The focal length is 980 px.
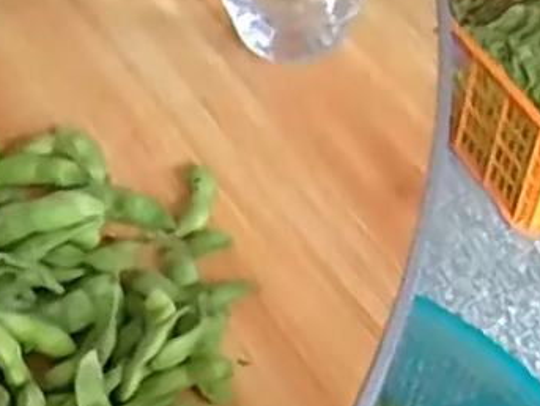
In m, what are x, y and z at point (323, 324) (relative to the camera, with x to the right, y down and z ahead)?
(0.022, 0.050, 0.399)

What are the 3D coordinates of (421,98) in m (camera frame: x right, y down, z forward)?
(0.073, -0.051, 0.474)

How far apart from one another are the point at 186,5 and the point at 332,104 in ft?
0.324

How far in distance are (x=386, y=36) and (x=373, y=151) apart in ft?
0.258

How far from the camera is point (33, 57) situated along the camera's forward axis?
1.620 ft

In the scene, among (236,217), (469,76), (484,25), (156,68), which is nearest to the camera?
(236,217)

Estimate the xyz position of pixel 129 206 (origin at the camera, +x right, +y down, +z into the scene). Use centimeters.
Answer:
(-6.0, 0.2, 43.3)

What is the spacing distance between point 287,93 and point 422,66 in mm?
70

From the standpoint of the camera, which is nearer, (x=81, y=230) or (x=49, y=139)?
(x=81, y=230)

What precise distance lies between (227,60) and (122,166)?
3.13 inches

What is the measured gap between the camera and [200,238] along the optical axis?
0.420 m

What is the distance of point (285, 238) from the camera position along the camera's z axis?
16.77 inches

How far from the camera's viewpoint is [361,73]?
487mm

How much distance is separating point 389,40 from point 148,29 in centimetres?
12.0

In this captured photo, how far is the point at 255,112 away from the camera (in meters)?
0.470

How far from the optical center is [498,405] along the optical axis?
1.770 ft

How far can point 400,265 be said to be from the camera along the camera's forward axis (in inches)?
16.42

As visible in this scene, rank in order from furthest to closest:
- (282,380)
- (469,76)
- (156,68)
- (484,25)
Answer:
(484,25)
(469,76)
(156,68)
(282,380)

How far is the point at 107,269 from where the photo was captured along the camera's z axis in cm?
40.4

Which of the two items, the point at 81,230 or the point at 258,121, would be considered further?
the point at 258,121

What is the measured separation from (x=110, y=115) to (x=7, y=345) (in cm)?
14.1

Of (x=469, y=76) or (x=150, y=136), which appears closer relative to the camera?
(x=150, y=136)

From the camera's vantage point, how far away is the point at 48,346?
0.383 m
